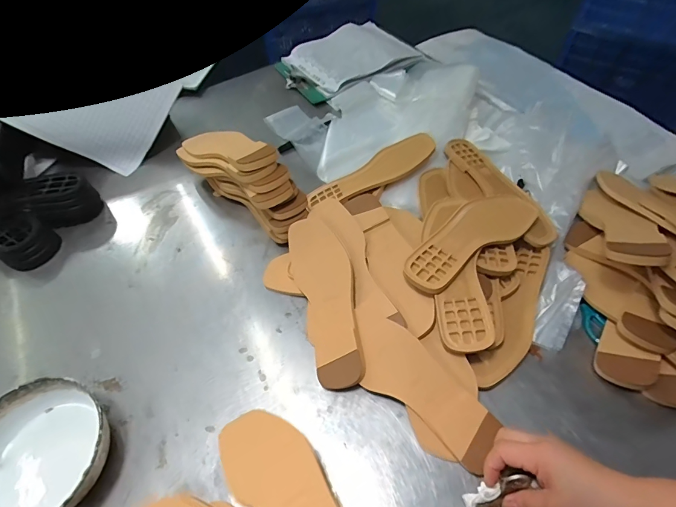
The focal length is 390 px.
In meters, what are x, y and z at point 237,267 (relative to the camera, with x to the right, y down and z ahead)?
(-0.156, 0.022, 0.599)

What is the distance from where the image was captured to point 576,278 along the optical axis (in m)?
0.52

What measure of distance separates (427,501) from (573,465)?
15.6 centimetres

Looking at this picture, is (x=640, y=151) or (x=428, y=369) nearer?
(x=428, y=369)

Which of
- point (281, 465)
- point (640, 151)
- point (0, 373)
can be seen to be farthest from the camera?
point (640, 151)

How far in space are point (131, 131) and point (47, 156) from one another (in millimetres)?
182

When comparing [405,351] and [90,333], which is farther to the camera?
[90,333]

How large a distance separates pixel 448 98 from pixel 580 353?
49.1cm

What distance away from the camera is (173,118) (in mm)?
805

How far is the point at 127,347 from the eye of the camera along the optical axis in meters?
0.53

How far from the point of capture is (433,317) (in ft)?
1.62

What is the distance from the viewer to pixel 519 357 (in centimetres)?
49.2

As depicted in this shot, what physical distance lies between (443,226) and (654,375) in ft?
0.98

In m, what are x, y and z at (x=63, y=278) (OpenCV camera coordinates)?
(-0.426, 0.039, 0.598)

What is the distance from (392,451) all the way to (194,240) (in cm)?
43.3

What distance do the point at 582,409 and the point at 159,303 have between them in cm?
57.2

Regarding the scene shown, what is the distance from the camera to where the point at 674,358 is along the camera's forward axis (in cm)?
44.7

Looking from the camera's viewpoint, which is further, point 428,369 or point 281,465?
point 428,369

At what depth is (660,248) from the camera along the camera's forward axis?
0.43m

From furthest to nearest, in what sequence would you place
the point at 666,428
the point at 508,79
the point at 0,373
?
1. the point at 508,79
2. the point at 0,373
3. the point at 666,428

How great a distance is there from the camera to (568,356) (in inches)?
19.59

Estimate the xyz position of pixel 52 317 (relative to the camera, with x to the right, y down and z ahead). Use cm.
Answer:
(-41.0, 9.2, 55.6)

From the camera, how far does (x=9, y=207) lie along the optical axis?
2.005 feet
